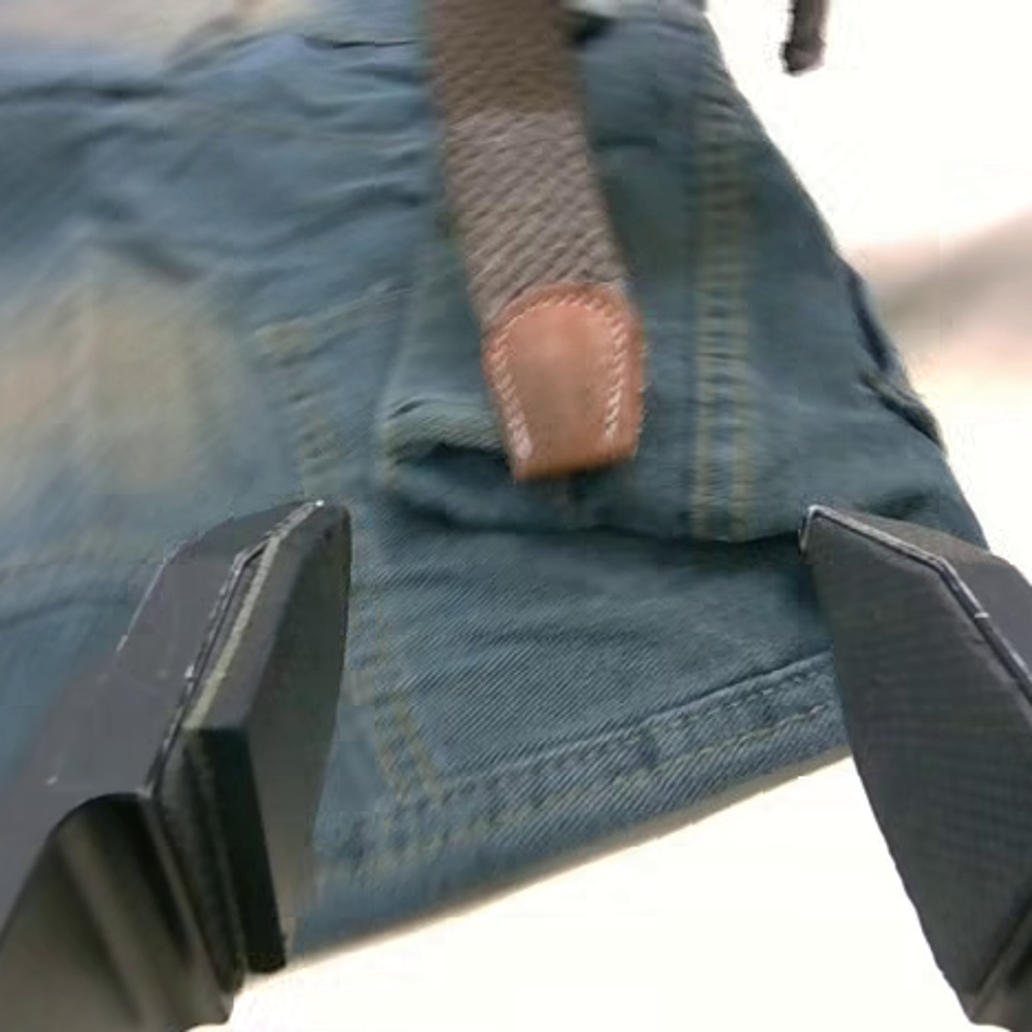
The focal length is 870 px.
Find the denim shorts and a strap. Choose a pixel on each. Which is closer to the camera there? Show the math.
Denim shorts: pixel (142, 298), depth ≈ 24.5 cm
Strap: pixel (547, 281), depth ≈ 19.5 cm
Comparison: 19.5 < 24.5
Closer: strap
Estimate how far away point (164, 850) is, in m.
0.055
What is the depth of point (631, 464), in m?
0.183
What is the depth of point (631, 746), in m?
0.161
